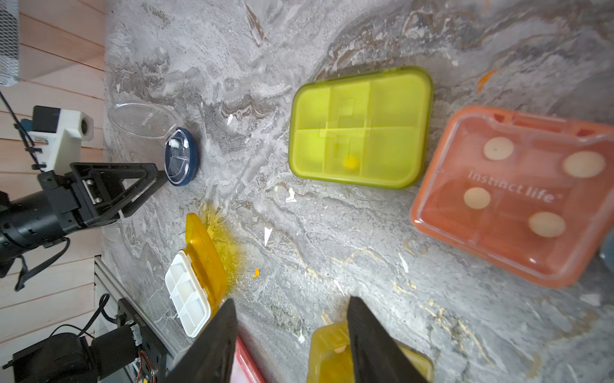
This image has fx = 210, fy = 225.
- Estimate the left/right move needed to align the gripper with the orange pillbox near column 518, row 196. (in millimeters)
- 109mm to the right, more or less.
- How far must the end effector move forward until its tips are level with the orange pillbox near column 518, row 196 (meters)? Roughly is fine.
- Around 0.03m forward.
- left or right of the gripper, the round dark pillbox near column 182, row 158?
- I'd say left.
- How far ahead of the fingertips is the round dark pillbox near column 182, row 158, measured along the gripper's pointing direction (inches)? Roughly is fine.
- Around 8in to go.
